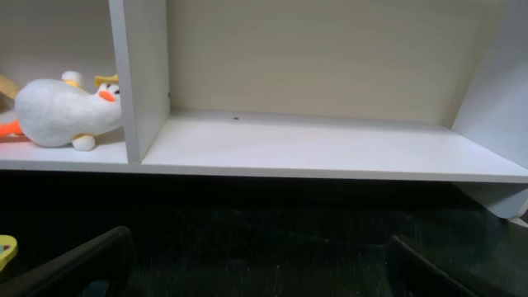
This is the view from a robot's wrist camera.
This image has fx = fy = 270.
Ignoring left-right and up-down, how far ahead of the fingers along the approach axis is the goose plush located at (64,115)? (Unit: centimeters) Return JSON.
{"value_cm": 19.4}

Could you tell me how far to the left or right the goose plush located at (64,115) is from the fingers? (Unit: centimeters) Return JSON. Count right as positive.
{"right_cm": -21.6}

